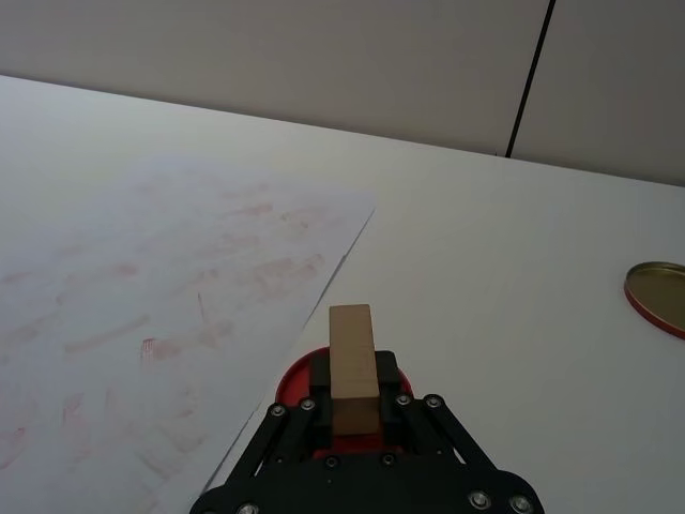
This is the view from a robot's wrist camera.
- How far does the camera sit from the point at <528, 161>, in inches? Digits only.
= 15.2
- How far does the camera sit from the point at <349, 418>, in inches? Digits only.
= 6.4
- How far does the camera sit from the point at <216, 64>, in inches? Digits only.
= 17.2
